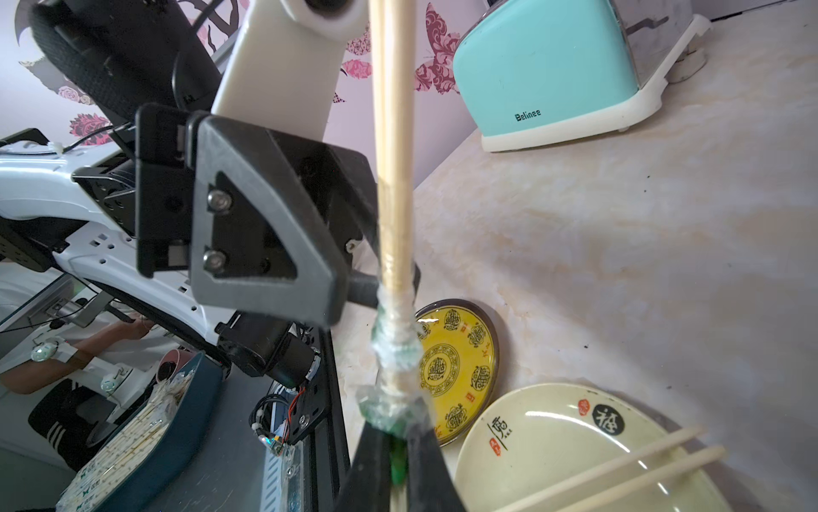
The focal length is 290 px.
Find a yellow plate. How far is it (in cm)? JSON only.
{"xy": [458, 335], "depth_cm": 32.0}
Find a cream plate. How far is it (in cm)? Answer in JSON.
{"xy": [552, 429], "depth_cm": 20.8}
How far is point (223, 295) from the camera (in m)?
0.103
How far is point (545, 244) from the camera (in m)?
0.331
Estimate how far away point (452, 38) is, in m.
0.682
